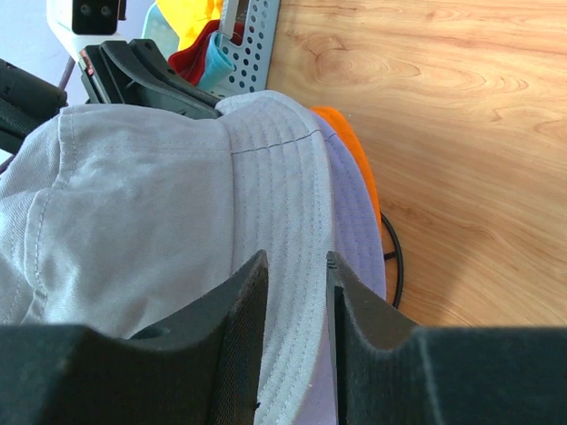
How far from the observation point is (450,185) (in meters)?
0.291

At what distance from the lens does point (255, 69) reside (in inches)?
19.62

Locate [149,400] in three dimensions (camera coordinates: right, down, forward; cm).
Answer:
(-1.7, 2.4, 5.1)

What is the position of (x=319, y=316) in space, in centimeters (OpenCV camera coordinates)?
(1.6, 4.6, 17.4)

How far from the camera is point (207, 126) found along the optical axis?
0.215m

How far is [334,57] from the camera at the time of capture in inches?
16.59

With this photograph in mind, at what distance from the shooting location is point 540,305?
9.08 inches

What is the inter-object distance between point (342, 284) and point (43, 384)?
0.266 ft

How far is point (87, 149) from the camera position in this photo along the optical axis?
18.6 centimetres

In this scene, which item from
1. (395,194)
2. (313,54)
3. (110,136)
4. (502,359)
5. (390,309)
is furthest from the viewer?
(313,54)

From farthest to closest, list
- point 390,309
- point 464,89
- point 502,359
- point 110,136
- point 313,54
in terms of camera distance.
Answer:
point 313,54, point 464,89, point 110,136, point 390,309, point 502,359

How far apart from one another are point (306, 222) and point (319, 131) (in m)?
0.053

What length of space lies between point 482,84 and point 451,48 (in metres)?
0.049

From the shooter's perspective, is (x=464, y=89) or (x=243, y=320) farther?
(x=464, y=89)

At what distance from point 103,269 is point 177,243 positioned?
1.22 inches

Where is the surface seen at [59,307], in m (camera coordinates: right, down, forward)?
(-0.089, 0.038, 0.163)

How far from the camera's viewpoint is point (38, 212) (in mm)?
166

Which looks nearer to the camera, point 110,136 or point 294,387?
point 294,387

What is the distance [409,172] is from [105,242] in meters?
0.242

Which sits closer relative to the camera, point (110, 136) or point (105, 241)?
point (105, 241)

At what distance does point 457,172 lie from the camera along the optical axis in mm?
288

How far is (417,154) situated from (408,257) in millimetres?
86

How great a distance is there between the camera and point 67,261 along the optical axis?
0.533ft
